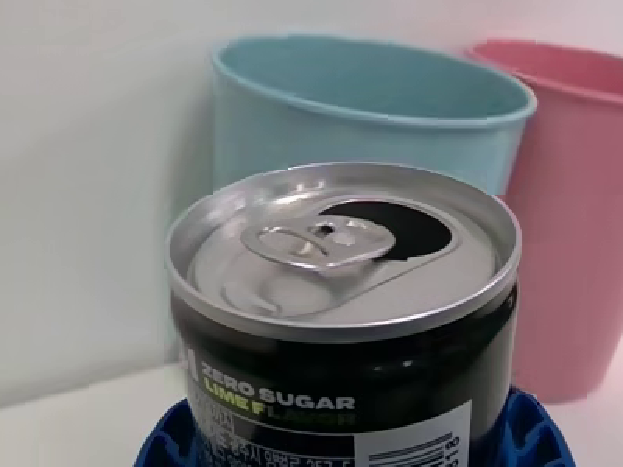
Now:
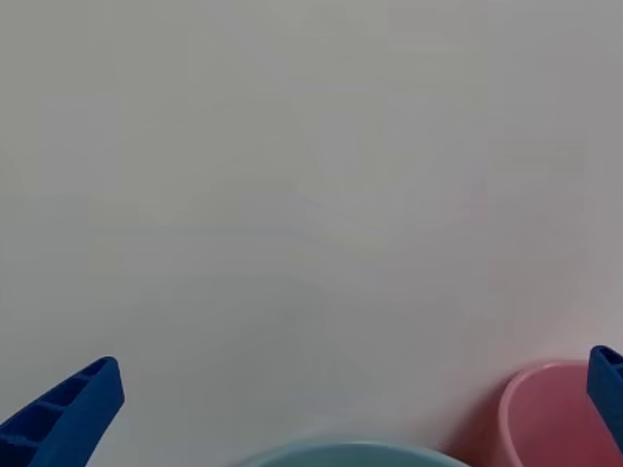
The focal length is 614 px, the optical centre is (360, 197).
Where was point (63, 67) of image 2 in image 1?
out of view
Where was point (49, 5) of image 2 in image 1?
out of view
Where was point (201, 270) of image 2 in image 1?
out of view
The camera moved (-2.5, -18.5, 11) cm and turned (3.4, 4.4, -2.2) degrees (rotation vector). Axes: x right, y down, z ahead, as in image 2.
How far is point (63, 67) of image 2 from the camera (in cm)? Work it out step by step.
In image 1: out of view, so can't triangulate
Estimated depth: about 16.1 cm
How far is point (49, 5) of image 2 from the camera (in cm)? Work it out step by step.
In image 1: out of view, so can't triangulate
Estimated depth: about 15.4 cm
